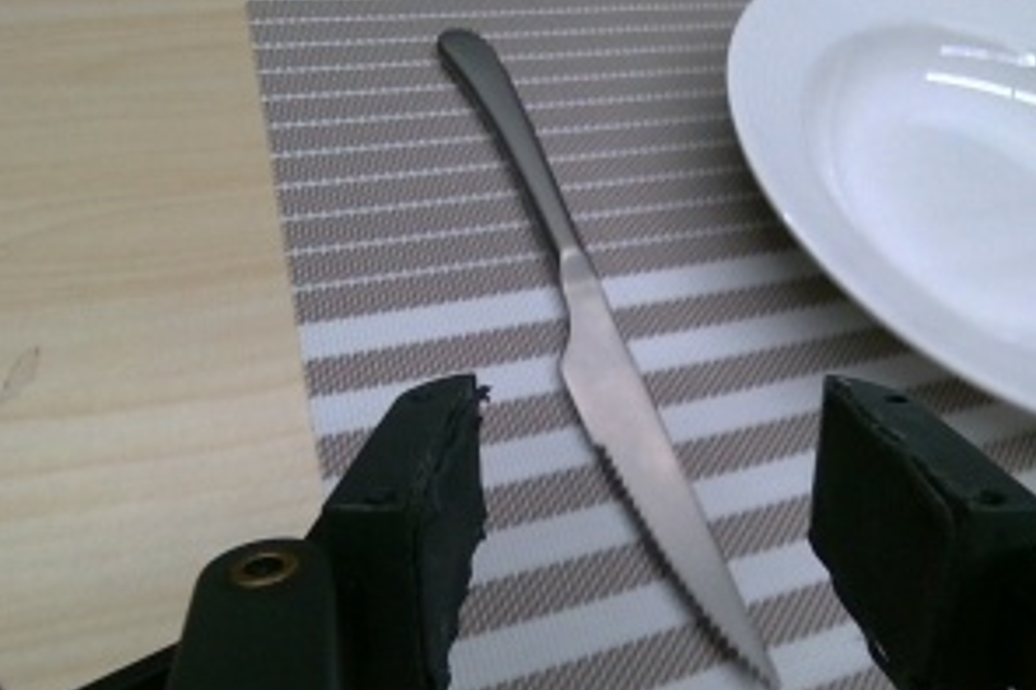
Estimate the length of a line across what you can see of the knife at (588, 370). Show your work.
True size: about 2.1 cm
Endpoints: (560, 383), (627, 353)
Size in pixels = sqrt((627 - 560)^2 + (383 - 353)^2) = 73 px
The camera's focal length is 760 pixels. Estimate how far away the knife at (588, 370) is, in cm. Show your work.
Distance = focal length * true size / size in pixels = 760 * 2.1 / 73 = 21.9 cm
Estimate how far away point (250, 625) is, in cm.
6.3
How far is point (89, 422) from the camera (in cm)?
17.9
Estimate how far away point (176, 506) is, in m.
0.173
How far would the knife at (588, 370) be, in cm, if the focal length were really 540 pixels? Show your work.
Distance = focal length * true size / size in pixels = 540 * 2.1 / 73 = 15.5 cm
